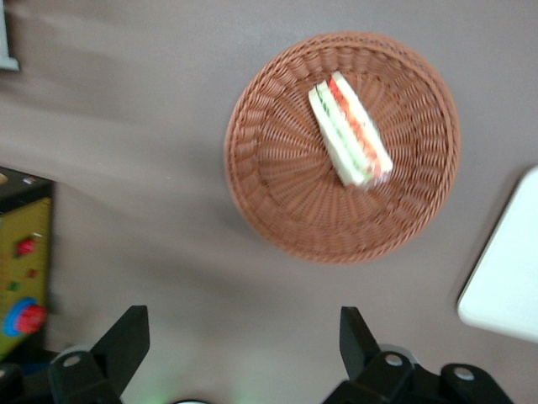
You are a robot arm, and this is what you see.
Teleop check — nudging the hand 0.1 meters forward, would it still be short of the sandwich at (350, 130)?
yes

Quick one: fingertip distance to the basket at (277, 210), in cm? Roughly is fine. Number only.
31

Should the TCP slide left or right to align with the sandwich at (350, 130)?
right

